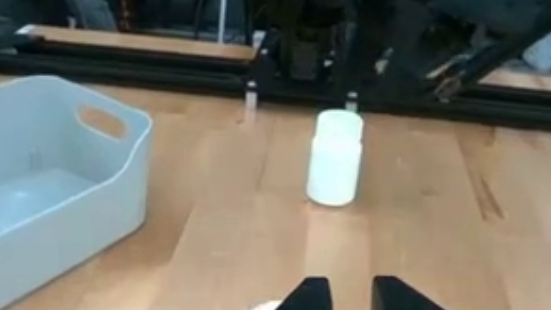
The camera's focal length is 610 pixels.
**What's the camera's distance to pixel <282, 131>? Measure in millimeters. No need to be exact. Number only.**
614

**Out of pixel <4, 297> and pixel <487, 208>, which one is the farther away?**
pixel <487, 208>

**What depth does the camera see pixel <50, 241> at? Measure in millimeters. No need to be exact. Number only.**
376

